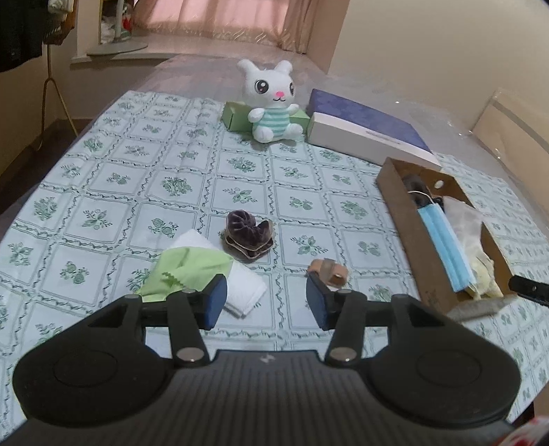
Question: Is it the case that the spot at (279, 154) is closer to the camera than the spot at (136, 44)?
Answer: yes

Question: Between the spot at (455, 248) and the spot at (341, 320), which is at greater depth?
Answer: the spot at (455, 248)

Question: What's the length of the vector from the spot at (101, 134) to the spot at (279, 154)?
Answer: 365mm

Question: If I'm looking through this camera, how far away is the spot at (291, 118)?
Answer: 556mm

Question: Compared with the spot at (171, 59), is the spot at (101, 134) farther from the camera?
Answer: no

